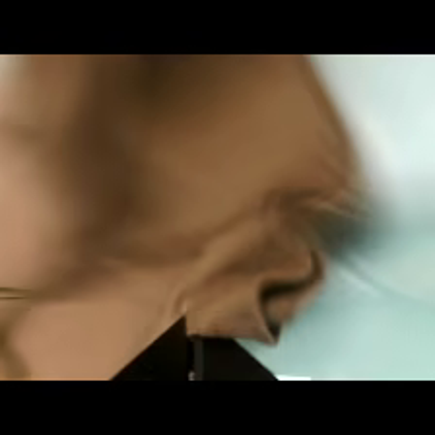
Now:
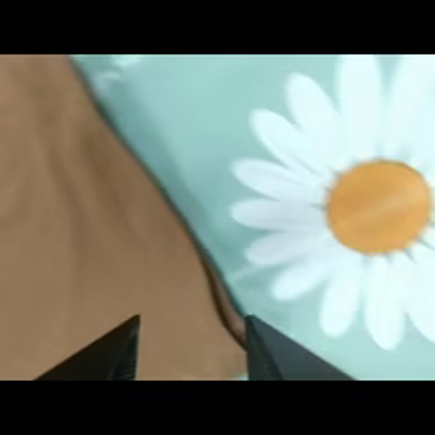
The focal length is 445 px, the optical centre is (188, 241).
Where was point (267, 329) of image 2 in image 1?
on the gripper
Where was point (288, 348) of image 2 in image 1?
on the gripper
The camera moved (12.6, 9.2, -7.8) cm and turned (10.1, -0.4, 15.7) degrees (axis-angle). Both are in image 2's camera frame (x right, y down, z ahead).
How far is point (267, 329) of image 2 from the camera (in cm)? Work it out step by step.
In image 1: it moves with the camera, so can't triangulate
Depth by eye ≈ 17.6 cm
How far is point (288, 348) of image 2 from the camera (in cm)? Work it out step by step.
In image 1: it moves with the camera, so can't triangulate
Depth by eye ≈ 15.6 cm
